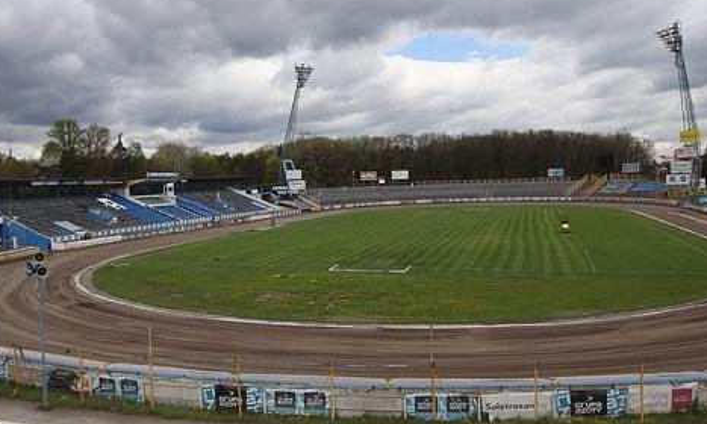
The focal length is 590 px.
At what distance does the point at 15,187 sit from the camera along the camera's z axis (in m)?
68.9

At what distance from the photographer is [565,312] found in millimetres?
29983

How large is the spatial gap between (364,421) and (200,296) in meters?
20.7

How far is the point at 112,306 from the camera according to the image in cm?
3272

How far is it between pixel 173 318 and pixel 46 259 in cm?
2893

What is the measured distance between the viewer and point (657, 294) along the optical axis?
34.0 meters

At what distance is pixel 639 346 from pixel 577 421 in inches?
363

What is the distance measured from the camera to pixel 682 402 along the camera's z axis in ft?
57.7

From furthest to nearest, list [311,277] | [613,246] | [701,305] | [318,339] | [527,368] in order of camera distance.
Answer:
[613,246] → [311,277] → [701,305] → [318,339] → [527,368]

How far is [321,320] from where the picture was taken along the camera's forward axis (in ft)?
95.5

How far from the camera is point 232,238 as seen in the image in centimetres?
6748

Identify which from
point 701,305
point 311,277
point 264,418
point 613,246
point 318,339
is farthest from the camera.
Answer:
point 613,246

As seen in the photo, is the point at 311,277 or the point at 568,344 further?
the point at 311,277

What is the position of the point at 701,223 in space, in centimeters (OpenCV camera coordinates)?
(4136, 133, 7506)

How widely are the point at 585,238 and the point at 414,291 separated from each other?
30.9m

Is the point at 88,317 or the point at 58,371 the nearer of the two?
the point at 58,371

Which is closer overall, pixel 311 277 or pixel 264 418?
pixel 264 418

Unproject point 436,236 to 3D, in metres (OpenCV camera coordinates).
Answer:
(8.46, 2.61, 62.97)

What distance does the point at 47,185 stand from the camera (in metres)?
74.3

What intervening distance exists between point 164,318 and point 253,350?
786cm

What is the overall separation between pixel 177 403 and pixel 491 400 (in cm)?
917

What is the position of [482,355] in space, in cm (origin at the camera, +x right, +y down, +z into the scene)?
(482, 546, 2335)

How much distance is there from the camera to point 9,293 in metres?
35.8
